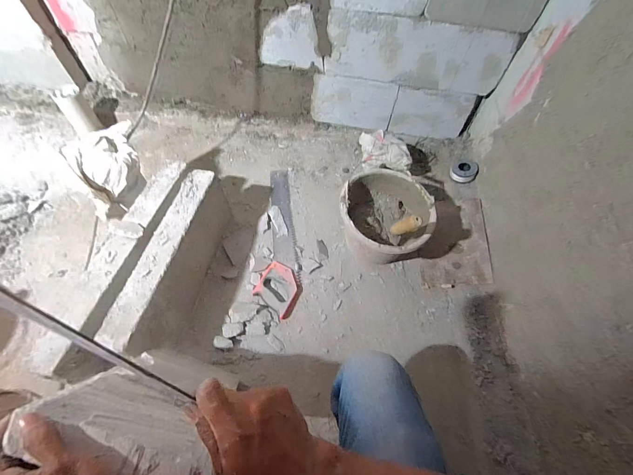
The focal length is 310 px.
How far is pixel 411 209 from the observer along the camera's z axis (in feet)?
3.137

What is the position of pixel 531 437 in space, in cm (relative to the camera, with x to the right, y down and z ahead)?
(45.7, 42.3, 65.4)

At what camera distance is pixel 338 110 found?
3.971ft

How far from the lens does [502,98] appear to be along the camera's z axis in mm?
1002

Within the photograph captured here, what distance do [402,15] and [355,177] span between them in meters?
0.500

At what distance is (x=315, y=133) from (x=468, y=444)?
44.17 inches

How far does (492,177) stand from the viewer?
99.1cm

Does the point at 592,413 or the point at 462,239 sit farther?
the point at 462,239

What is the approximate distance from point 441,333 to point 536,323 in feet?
0.818

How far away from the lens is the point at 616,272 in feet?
1.743

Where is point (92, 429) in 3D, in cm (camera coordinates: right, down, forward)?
(-23.1, 19.8, 31.8)

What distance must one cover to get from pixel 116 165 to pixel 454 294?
3.355 ft

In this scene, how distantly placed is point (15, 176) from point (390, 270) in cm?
134.4

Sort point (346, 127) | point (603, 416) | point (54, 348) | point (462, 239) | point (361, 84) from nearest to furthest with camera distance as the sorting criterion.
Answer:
point (603, 416) → point (54, 348) → point (462, 239) → point (361, 84) → point (346, 127)

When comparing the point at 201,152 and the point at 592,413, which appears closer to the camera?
the point at 592,413

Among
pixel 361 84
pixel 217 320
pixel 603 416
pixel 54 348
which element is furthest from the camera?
pixel 361 84

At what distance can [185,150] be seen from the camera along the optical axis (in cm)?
122.2

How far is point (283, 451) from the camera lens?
281 mm

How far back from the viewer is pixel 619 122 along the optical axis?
56.5cm

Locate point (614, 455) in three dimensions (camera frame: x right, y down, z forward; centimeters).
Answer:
(47.4, 34.6, 49.0)

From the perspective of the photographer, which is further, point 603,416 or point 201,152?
point 201,152

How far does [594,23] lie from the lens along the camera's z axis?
659mm

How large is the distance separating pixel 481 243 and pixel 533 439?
0.513 meters
